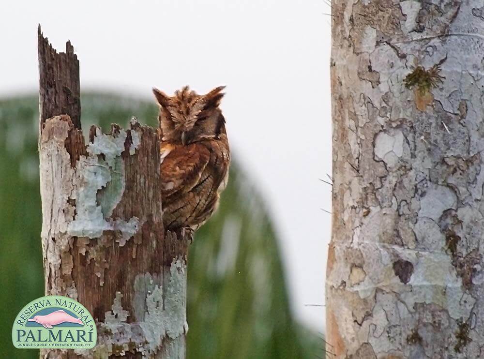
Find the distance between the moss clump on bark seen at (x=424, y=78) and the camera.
about 1.094 meters
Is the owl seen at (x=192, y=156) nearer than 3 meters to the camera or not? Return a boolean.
true
